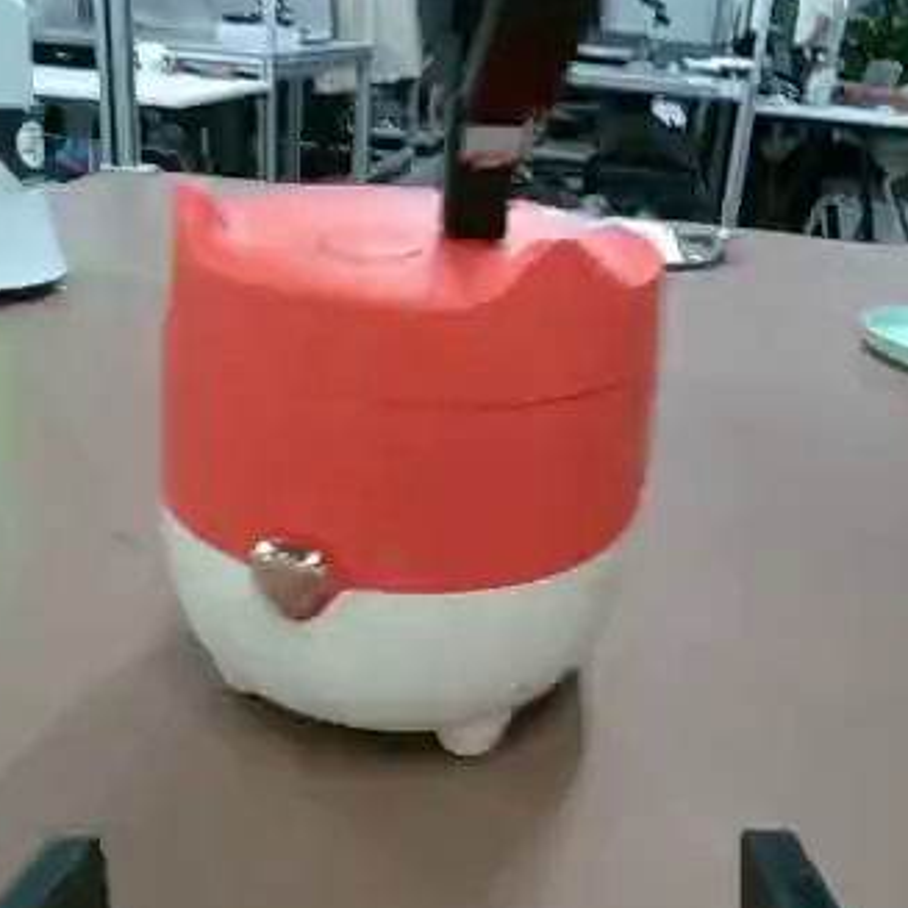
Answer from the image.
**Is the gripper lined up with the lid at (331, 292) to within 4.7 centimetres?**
no

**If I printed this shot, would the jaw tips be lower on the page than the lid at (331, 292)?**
yes

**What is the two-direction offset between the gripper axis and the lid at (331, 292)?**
3.7 centimetres to the left and 8.5 centimetres up

